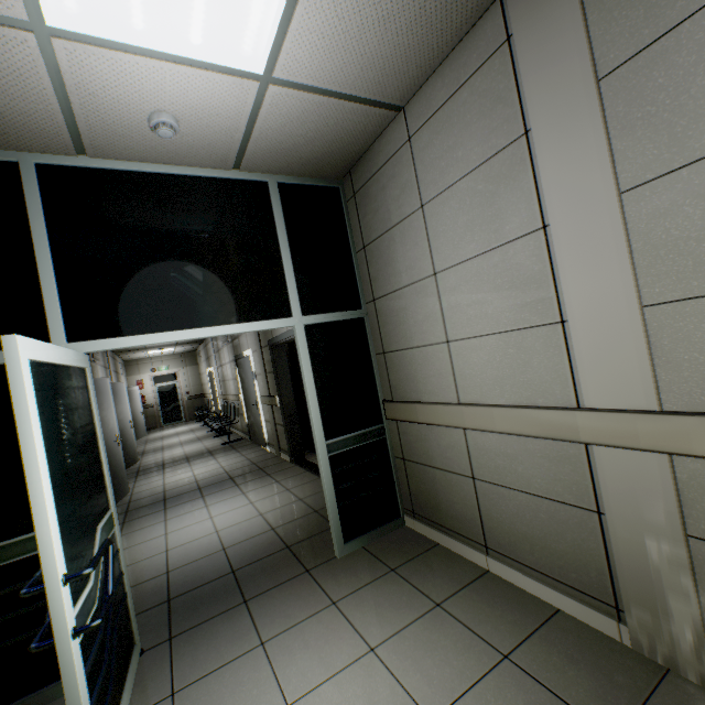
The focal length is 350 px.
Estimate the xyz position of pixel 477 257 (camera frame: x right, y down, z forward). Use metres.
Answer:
(0.76, -0.58, 2.16)

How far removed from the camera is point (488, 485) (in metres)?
2.37

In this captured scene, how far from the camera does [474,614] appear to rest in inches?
82.7

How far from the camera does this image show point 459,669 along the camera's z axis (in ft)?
5.81

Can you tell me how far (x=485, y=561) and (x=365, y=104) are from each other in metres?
3.26

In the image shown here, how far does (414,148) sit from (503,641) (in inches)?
120

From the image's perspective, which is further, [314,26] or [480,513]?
[480,513]

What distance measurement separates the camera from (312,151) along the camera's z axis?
2.78m

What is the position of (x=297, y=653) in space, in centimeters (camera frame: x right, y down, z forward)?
(-32, 175, 205)

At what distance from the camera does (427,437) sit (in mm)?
2844

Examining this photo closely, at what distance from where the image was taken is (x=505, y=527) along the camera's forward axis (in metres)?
2.30

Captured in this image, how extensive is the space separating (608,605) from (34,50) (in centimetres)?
385

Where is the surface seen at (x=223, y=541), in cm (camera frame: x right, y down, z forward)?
(-134, 196, 366)

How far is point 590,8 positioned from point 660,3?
0.91 feet

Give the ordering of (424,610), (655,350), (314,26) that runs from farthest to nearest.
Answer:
(424,610) → (314,26) → (655,350)

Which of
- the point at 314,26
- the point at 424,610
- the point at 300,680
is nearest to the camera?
the point at 314,26

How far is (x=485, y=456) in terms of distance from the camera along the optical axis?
7.72ft

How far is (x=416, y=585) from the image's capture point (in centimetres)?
244

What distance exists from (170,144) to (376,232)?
1618mm

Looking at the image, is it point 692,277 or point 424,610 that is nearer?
point 692,277

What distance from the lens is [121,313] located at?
2412mm

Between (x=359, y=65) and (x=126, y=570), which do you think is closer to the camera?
(x=359, y=65)

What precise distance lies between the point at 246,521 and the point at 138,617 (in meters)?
1.44
